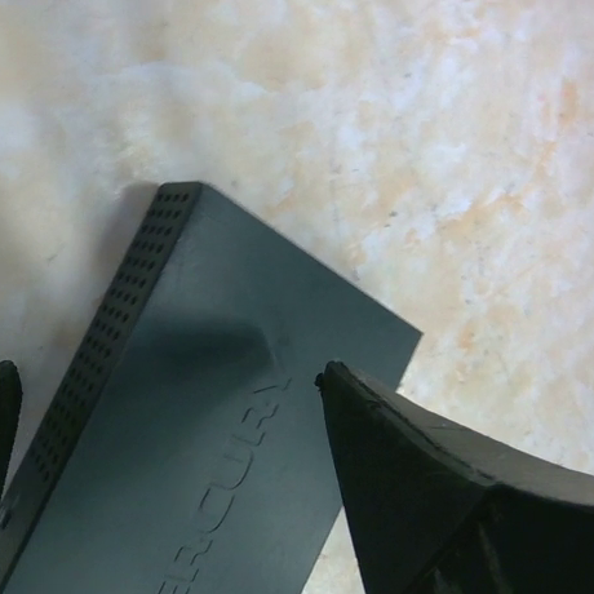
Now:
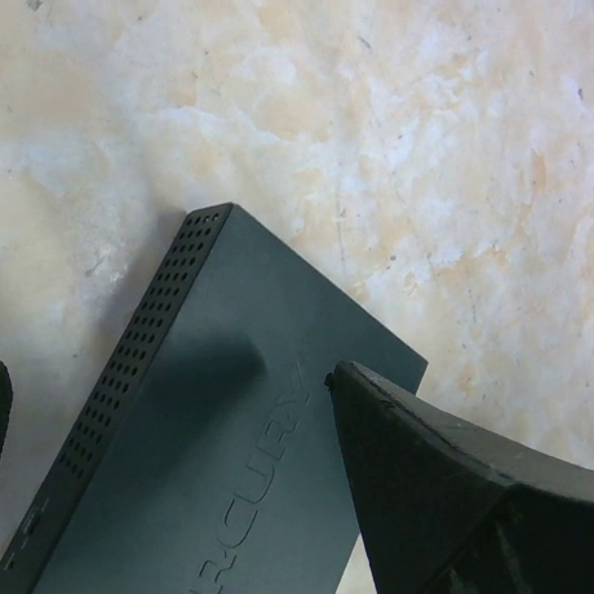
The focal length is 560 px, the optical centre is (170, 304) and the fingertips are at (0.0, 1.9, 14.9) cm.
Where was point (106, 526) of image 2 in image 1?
[76, 524]
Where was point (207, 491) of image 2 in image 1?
[181, 479]
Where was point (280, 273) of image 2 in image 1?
[258, 257]
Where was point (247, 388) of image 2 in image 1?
[222, 376]
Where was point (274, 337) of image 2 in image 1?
[252, 324]
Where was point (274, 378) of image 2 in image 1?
[252, 366]
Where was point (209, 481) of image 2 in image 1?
[183, 471]
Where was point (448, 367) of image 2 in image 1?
[449, 325]
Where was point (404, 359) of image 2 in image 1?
[397, 334]
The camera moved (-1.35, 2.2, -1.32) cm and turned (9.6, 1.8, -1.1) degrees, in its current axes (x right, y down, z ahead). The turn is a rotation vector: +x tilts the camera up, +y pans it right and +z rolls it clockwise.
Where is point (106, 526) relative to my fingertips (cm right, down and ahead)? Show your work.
Same point in image 1: (76, 524)
Lens distortion: small
Corrected for the turn = (76, 524) rotated by (-9.6, -1.8, 1.1) degrees = (43, 641)
Disparity in y = 641 - 526 = 115 px
Pixels from centre = 641 - 304 = 337 px
Depth = (focal length * move down - pixels from centre * move ahead) / disparity = (560 * 2.2 - 337 * (-1.32)) / 115 = (1232 - (-444.84)) / 115 = 1676.84 / 115 = 14.6 cm
Right of the camera = (x - centre x) * depth / focal length = (106 - 170) * 14.6 / 560 = -1.7 cm
Down from the camera = (y - centre y) * depth / focal length = (526 - 304) * 14.6 / 560 = 5.8 cm
From the fingertips = (right, down, depth) - fingertips = (-1.7, 5.8, 14.6) - (0.0, 1.9, 14.9) = (-1.7, 3.9, -0.3) cm
Between the fingers? no
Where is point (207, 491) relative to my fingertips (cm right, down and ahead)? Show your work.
Same point in image 1: (181, 479)
Lens distortion: small
Corrected for the turn = (181, 479) rotated by (-9.6, -1.8, 1.1) degrees = (159, 589)
Disparity in y = 589 - 491 = 98 px
Pixels from centre = 589 - 304 = 285 px
Depth = (focal length * move down - pixels from centre * move ahead) / disparity = (560 * 2.2 - 285 * (-1.32)) / 98 = (1232 - (-376.2)) / 98 = 1608.2 / 98 = 16.4 cm
Right of the camera = (x - centre x) * depth / focal length = (207 - 170) * 16.4 / 560 = 1.1 cm
Down from the camera = (y - centre y) * depth / focal length = (491 - 304) * 16.4 / 560 = 5.5 cm
From the fingertips = (right, down, depth) - fingertips = (1.1, 5.5, 16.4) - (0.0, 1.9, 14.9) = (1.1, 3.6, 1.5) cm
Between the fingers? no
